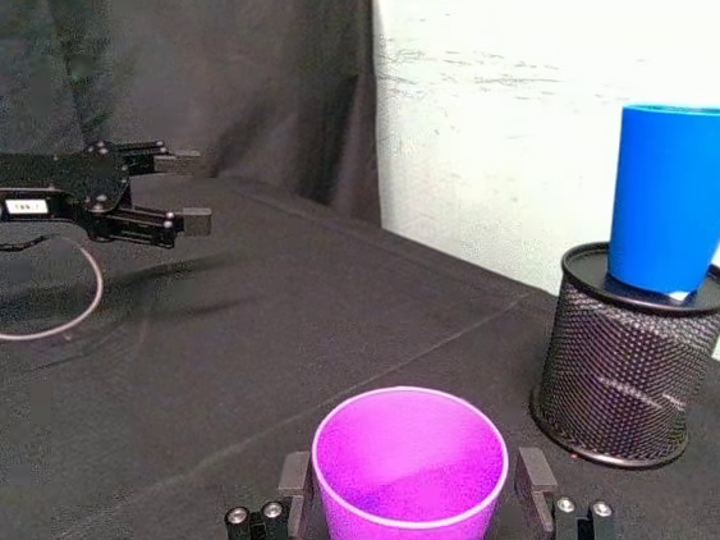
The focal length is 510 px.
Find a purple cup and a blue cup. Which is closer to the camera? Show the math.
Purple cup: pixel (411, 463), depth ≈ 17.5 cm
Blue cup: pixel (689, 160), depth ≈ 20.9 cm
Depths: 17.5 < 20.9
Closer to the camera: purple cup
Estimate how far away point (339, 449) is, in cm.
16.3
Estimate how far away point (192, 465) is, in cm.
26.2
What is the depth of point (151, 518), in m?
0.232
